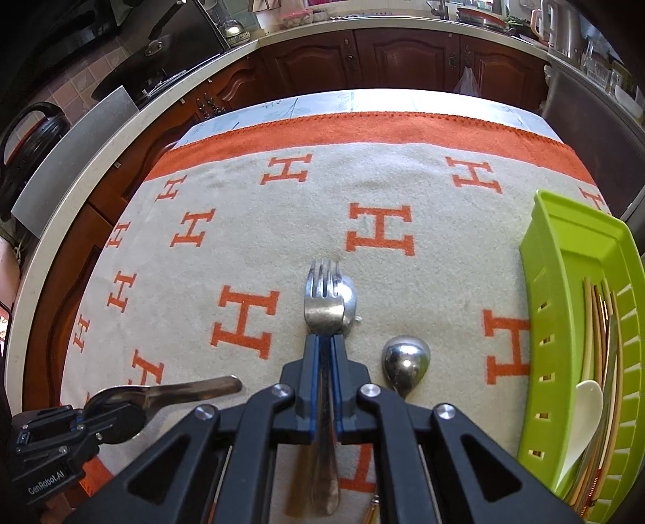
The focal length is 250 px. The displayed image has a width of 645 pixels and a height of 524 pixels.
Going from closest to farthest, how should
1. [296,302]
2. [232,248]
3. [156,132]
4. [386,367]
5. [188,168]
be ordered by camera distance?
[386,367] → [296,302] → [232,248] → [188,168] → [156,132]

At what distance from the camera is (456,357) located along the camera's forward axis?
0.385 feet

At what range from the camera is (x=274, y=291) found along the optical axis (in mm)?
161

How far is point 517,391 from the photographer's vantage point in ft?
0.319

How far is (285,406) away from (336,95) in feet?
1.302

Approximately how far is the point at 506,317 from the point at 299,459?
0.481ft

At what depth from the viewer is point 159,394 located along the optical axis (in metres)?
0.120

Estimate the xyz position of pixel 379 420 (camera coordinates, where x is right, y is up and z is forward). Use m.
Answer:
(0.017, -0.044, 0.066)

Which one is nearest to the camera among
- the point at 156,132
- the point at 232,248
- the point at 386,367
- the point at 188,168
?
the point at 386,367

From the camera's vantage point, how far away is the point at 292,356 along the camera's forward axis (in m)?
0.138

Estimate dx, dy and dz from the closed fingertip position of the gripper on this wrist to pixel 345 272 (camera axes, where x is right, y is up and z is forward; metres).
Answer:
(0.013, 0.040, 0.027)

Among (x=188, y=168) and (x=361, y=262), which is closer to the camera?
(x=361, y=262)

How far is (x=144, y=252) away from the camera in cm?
21.9

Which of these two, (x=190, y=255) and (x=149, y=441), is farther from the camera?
(x=190, y=255)

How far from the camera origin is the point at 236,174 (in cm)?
23.7

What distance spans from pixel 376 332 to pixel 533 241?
0.118 metres

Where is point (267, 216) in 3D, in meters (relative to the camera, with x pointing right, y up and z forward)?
(-0.046, 0.051, 0.195)

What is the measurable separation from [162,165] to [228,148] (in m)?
0.154

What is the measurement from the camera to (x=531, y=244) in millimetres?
115

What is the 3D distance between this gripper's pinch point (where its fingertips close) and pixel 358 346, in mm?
19

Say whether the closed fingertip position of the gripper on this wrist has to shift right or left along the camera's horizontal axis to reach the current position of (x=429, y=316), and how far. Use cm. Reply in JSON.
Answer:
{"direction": "right", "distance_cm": 6.0}

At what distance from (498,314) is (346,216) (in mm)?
125

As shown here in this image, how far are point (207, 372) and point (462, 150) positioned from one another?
28.9 cm

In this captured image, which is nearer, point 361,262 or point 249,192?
point 361,262

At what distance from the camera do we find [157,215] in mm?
245

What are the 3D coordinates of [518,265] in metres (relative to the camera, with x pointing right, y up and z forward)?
(0.134, 0.009, 0.131)

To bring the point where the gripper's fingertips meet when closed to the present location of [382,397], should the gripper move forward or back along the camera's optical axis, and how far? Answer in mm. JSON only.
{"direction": "back", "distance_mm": 54}
